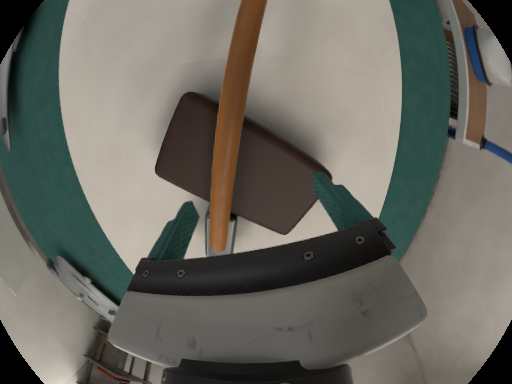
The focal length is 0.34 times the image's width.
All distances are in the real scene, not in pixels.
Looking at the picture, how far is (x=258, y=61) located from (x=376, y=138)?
0.229 m

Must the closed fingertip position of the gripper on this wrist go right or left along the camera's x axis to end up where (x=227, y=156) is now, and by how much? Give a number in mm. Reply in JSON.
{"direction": "left", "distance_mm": 25}

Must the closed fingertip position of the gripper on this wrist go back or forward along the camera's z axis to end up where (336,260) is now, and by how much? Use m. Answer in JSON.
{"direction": "back", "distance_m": 0.102}

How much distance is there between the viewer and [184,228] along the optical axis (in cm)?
12.7

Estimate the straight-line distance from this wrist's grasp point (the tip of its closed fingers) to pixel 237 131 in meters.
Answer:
0.064

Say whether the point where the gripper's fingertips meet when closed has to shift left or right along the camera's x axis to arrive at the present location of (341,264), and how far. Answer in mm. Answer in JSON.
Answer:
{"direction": "right", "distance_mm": 31}

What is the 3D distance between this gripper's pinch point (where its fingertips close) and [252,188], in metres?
0.060

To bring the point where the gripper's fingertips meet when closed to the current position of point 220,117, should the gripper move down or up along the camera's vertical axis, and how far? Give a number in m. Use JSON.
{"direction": "up", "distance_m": 0.074}

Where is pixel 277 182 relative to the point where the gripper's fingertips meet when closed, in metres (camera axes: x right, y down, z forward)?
(0.029, -0.016, 0.056)

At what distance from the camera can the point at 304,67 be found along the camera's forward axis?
19.0 centimetres

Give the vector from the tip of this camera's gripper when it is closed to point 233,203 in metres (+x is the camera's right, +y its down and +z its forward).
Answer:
(-0.026, 0.011, 0.069)

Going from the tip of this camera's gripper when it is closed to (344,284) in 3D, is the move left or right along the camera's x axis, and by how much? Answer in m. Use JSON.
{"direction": "right", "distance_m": 0.029}

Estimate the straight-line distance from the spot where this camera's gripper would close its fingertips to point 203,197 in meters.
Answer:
0.092

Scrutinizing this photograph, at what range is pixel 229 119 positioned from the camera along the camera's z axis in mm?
148

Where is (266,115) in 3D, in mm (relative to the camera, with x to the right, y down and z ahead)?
(15, -107, 225)

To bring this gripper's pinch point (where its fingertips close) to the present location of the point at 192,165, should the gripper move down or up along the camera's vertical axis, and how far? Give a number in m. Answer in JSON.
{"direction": "up", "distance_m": 0.036}

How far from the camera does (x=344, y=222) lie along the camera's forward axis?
8.9 centimetres

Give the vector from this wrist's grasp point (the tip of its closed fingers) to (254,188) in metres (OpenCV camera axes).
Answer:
(0.001, -0.008, 0.059)

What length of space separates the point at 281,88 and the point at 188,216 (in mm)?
200

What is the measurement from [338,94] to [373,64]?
9.5cm
